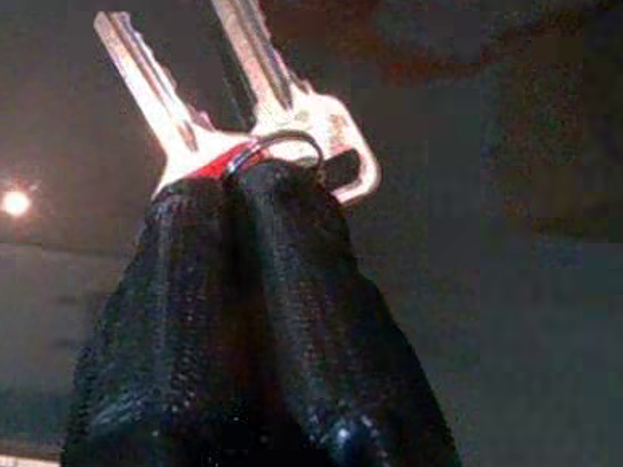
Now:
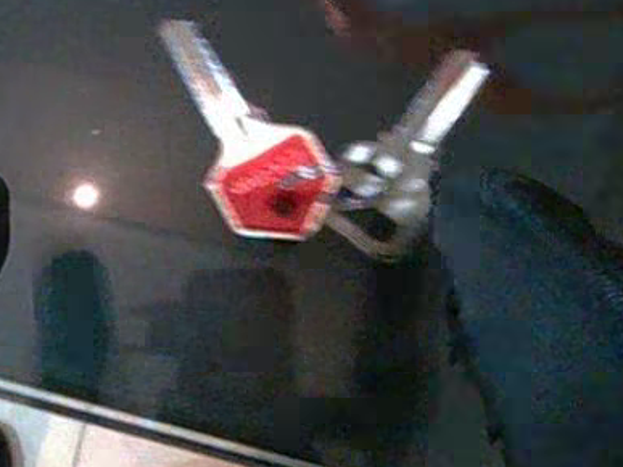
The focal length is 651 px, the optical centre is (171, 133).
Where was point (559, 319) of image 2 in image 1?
on the gripper
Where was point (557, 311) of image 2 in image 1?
on the gripper
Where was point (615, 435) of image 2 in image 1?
on the gripper
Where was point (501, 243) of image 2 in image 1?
on the gripper
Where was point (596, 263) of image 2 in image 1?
on the gripper
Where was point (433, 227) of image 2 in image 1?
on the gripper
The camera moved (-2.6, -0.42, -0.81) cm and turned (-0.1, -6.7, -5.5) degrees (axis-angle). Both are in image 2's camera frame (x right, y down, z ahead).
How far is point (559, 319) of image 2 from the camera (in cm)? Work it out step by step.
Match in image 1: it moves with the camera, so can't triangulate
Depth ≈ 7.5 cm
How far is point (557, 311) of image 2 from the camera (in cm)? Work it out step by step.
Match in image 1: it moves with the camera, so can't triangulate
Depth ≈ 7.6 cm
